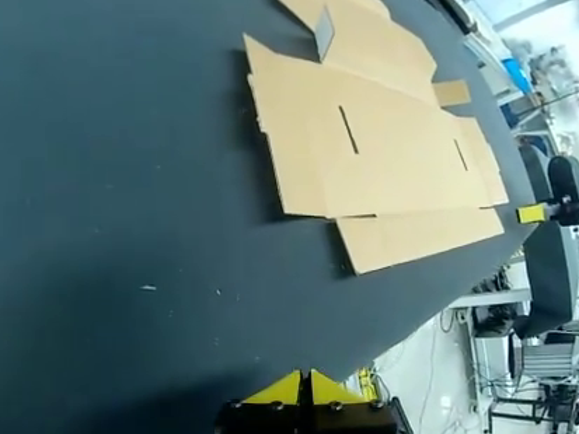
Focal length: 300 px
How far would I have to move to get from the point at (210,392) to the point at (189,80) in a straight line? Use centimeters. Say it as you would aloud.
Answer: eighteen centimetres
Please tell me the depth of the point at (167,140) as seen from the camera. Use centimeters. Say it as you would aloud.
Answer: fifteen centimetres
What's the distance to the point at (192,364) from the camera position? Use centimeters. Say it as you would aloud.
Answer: twelve centimetres
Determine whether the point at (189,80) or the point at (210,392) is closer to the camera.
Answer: the point at (210,392)
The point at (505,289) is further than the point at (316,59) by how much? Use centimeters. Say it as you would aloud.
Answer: one hundred thirty-six centimetres
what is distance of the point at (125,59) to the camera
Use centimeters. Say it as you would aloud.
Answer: fifteen centimetres
